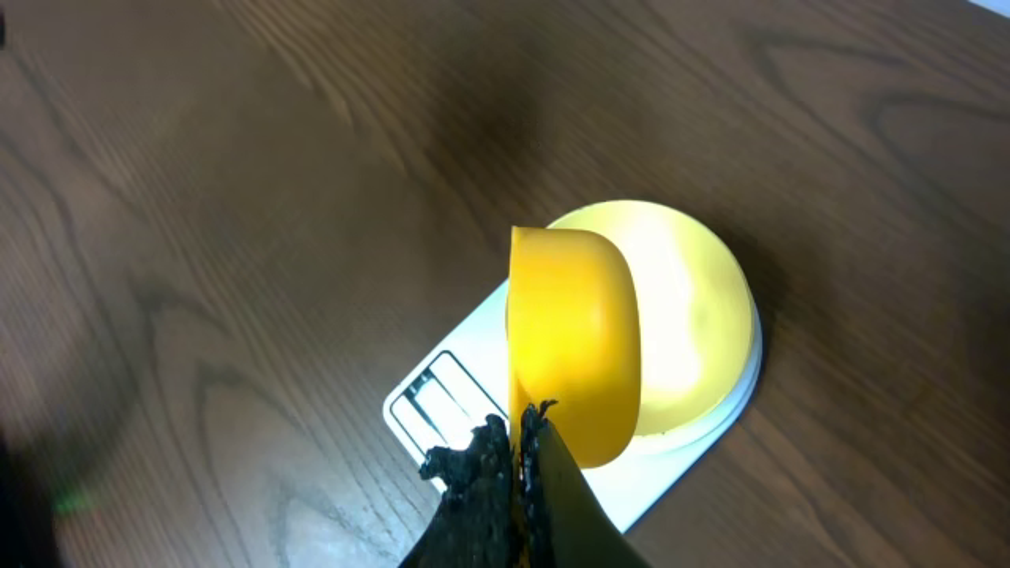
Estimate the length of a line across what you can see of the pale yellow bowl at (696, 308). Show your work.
Actual size ≈ 11.0 cm
Edges: (627, 200), (711, 409)
Size in pixels = √((711 − 627)² + (409 − 200)²) = 225 px
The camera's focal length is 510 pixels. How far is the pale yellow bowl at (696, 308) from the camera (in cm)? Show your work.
Depth = focal length × actual size ÷ size in pixels = 510 × 11.0 ÷ 225 = 24.9 cm
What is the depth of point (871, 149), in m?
0.333
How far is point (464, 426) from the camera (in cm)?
31.3
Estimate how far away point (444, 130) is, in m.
0.407
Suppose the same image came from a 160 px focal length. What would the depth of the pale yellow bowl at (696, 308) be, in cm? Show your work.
Depth = focal length × actual size ÷ size in pixels = 160 × 11.0 ÷ 225 = 7.8 cm
